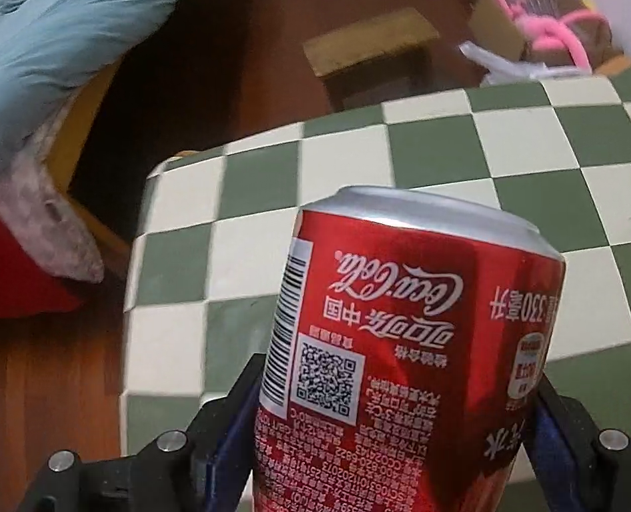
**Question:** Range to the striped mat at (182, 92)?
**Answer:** I can't tell, because I don't see any striped mat.

**Question:** Point to the green-and-white checkered table, then give the depth in centimeters.
**Answer:** (521, 159), 29.5 centimetres

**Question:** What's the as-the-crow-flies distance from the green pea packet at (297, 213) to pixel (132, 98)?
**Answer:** This photo doesn't show any green pea packet.

**Question:** Estimate depth: pixel (539, 441).
**Answer:** 7.8 centimetres.

**Question:** Give a pixel on a red Coca-Cola can, and its distance along the optical axis in centimeters.
**Answer:** (407, 392), 7.0 centimetres

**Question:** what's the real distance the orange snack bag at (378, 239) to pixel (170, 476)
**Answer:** I can't answer that: there isn't an orange snack bag in the photo.

**Question:** What distance separates pixel (454, 83) from the camera?
**Answer:** I'd say 91.5 centimetres.

